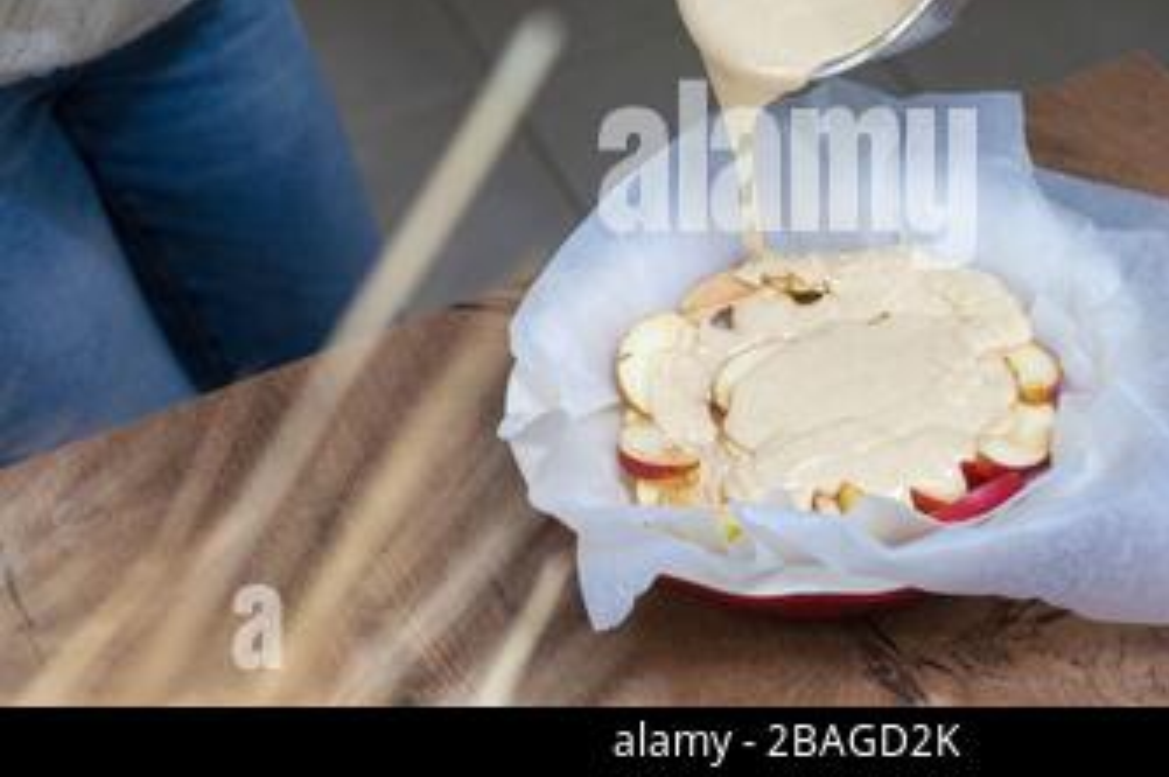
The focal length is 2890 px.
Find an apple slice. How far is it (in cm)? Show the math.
Position in the image: (981, 498)
Edges: (932, 519), (1027, 477)
Apparent size = sqrt((1027 - 932)^2 + (519 - 477)^2) = 104 px
Actual size: about 5.4 cm
Depth = focal length * actual size / apparent size = 2890 * 5.4 / 104 = 150.1 cm
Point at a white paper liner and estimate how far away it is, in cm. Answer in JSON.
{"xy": [1048, 537], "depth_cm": 145.6}
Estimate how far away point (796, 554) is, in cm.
147.5
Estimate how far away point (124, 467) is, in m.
1.62
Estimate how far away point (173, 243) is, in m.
1.97
